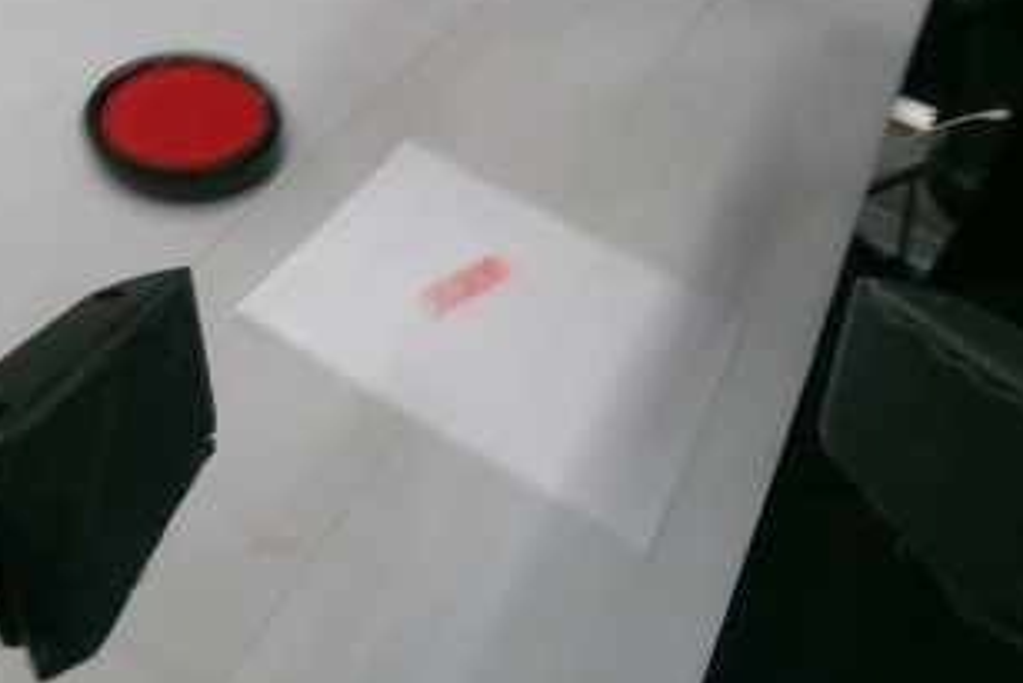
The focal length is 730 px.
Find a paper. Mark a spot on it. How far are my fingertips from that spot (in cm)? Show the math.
Where the fingertips would meet: at (502, 345), depth ≈ 10.8 cm
Paper: at (541, 348), depth ≈ 24.7 cm
Forward = object depth - fingertip depth = 24.7 - 10.8 = 13.9 cm
Right of the fingertips ≈ 2.0 cm
Down from the fingertips ≈ -0.5 cm
Total distance = √(forward² + right² + down²) = √(13.9² + 2.0² + (-0.5)²) = 14.1 cm
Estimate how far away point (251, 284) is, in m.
0.24
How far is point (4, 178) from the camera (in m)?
0.25
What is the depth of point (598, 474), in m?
0.23
